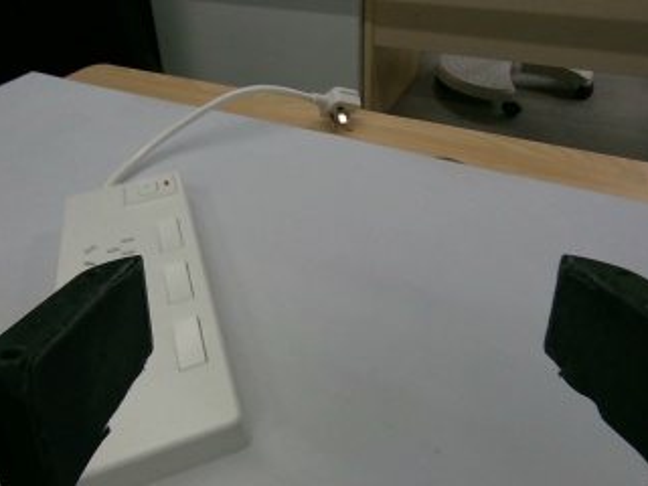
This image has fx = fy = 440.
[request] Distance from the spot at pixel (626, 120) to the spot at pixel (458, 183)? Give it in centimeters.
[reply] Approx. 165.8 cm.
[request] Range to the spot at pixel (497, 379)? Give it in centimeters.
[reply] Approx. 22.3 cm.
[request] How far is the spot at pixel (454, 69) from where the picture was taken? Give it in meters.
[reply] Approx. 1.745 m.
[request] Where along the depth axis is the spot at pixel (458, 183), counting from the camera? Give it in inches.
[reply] Approx. 13.7 in.
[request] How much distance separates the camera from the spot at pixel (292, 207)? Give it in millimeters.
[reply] Approx. 333 mm.
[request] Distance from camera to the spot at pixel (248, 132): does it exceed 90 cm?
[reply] No.
